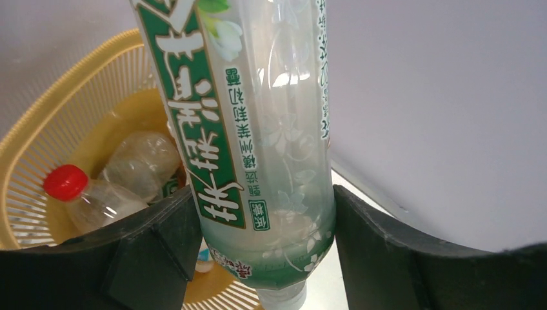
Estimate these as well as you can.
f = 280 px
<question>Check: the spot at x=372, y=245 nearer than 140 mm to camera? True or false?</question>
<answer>True.</answer>
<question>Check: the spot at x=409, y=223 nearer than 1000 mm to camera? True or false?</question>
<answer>True.</answer>
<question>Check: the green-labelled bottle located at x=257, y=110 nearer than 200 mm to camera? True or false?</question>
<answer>True.</answer>
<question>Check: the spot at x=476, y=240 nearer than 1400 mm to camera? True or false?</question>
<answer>True.</answer>
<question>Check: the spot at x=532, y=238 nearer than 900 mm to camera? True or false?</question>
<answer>True.</answer>
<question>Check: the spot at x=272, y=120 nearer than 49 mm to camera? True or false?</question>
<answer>False.</answer>
